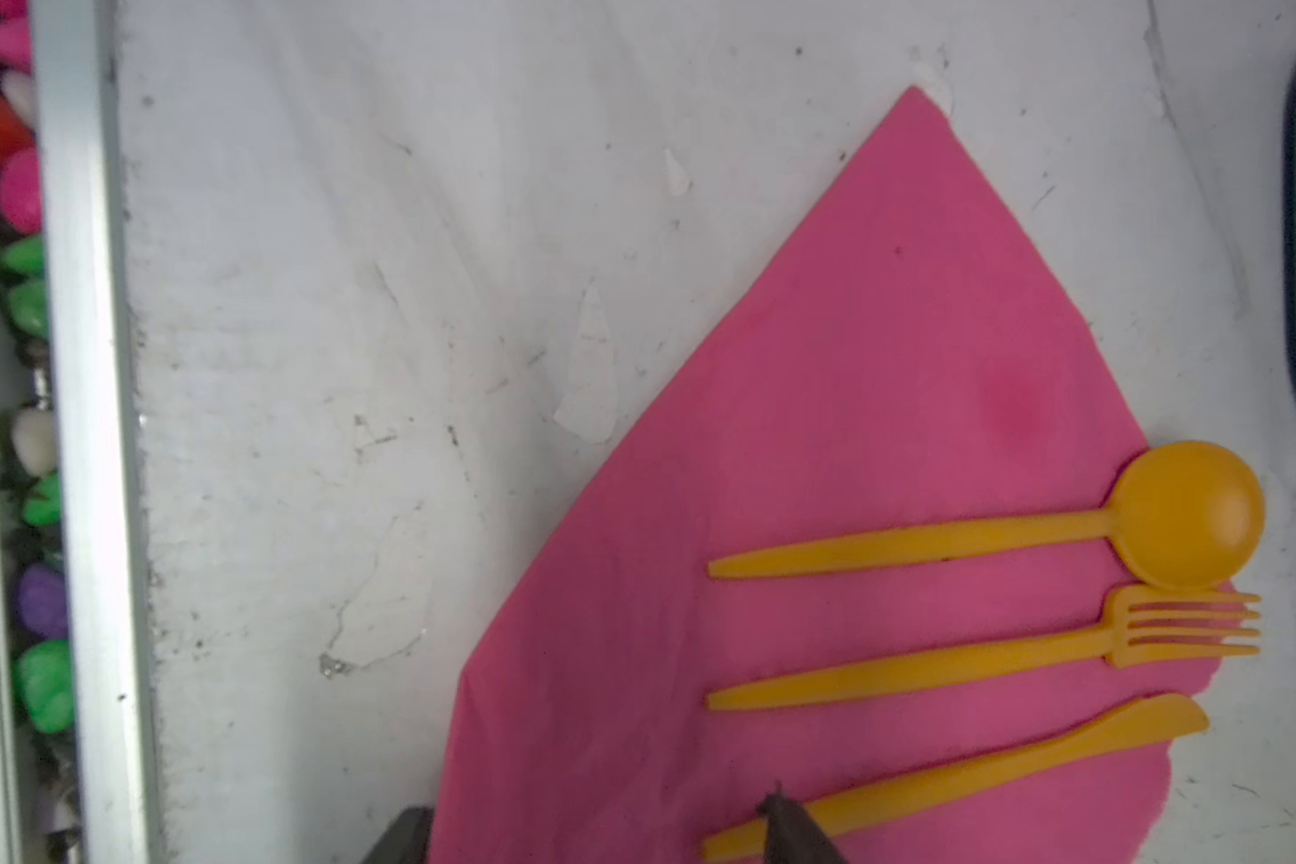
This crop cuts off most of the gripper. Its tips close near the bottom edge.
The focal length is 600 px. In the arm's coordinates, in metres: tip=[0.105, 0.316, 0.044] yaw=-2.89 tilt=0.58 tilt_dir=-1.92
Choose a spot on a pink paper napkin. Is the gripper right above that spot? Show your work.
Pink paper napkin: at (815, 419)
Spot straight below the gripper: (542, 765)
Error right in the picture ≈ 0.064 m
Error up in the picture ≈ 0.066 m
Picture right, in the arm's axes = (cos(yaw), sin(yaw)) = (cos(-2.89), sin(-2.89)) = (-0.969, -0.249)
Picture up, in the arm's axes = (-sin(yaw), cos(yaw)) = (0.249, -0.969)
Move = error right × picture right + error up × picture up = 0.064 × (-0.969, -0.249) + 0.066 × (0.249, -0.969) = (-0.046, -0.080) m
New position = tip + move = (0.105, 0.316) + (-0.046, -0.080) = (0.059, 0.236) m
Length of the move = √((-0.046)² + (-0.080)²) = 0.092 m
Lined up (within 0.02 m)? 0.092 ≥ 0.02, so no
